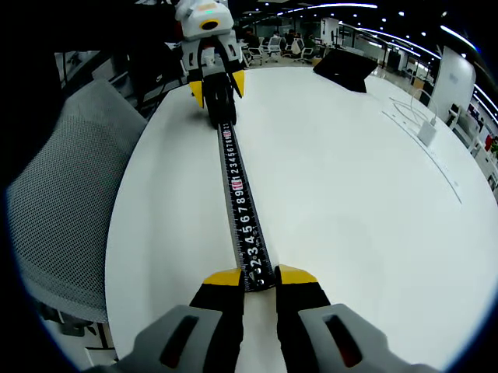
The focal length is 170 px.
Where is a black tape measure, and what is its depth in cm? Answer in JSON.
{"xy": [250, 246], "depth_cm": 12.7}
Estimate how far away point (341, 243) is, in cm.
13.1
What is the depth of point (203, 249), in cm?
14.0
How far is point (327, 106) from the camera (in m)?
0.289
